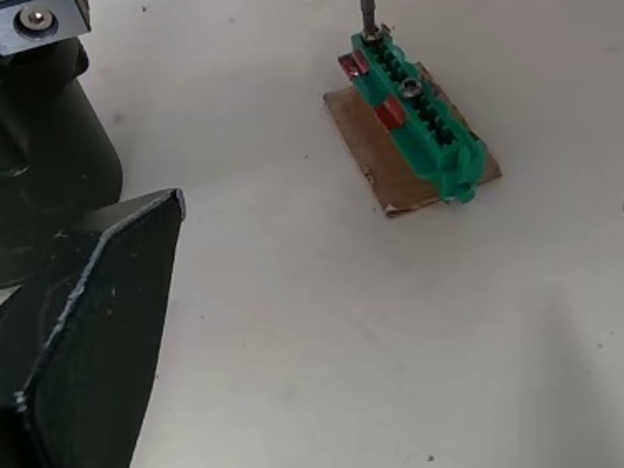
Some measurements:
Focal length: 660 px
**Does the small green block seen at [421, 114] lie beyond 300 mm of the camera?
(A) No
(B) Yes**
(A) No

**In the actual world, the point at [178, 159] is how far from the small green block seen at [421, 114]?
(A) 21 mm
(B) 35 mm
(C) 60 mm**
(C) 60 mm

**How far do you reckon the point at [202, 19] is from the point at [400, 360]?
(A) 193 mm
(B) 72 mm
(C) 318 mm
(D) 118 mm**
(D) 118 mm

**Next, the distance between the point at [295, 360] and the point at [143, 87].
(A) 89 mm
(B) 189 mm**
(A) 89 mm

